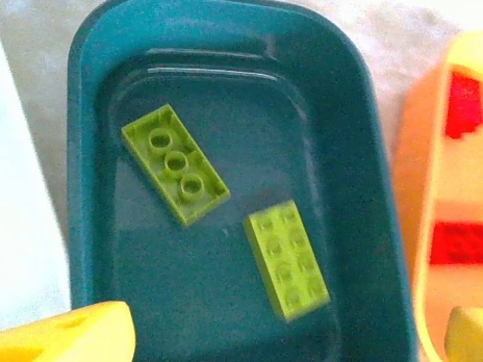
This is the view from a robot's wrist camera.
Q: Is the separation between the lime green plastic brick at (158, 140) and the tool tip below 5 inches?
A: Nope
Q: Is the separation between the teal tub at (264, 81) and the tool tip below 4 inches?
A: Nope
